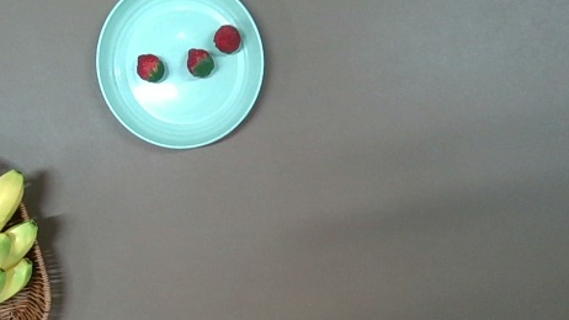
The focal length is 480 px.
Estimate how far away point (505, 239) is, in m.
0.621
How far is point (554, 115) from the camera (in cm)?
59.0
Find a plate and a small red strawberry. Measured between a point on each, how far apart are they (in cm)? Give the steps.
Plate: at (171, 15), depth ≈ 57.3 cm
Small red strawberry: at (150, 65), depth ≈ 55.6 cm
Difference in the image plane ≈ 7.0 cm
Depth difference = 57.3 − 55.6 = 1.7 cm
Straight-line distance = √(difference in the image plane² + depth difference²) = √(7.0² + 1.7²) = 7.2 cm
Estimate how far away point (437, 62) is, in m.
0.580
